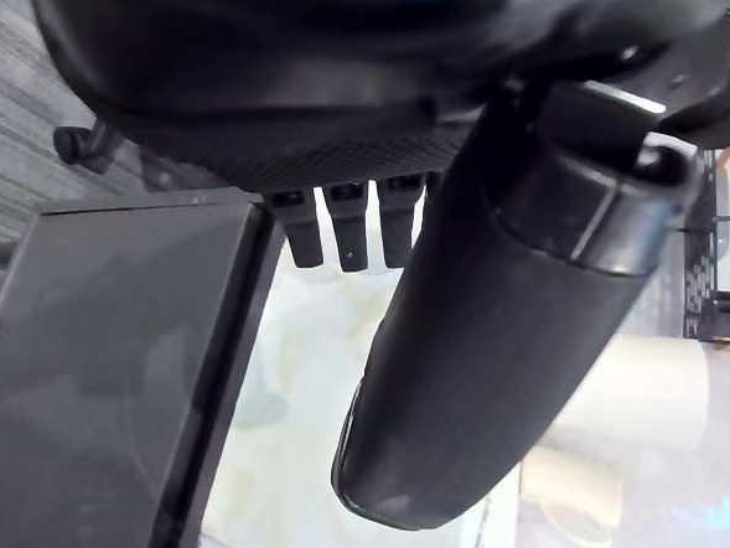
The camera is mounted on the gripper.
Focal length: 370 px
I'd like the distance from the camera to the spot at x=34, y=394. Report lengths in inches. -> 13.6 inches.
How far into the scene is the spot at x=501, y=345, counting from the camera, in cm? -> 5.1 centimetres.
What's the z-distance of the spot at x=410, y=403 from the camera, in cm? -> 6.0 centimetres.
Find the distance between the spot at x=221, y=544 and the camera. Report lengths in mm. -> 210 millimetres.
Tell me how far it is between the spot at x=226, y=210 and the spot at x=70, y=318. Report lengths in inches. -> 7.5 inches.
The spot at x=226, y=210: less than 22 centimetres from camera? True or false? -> False.
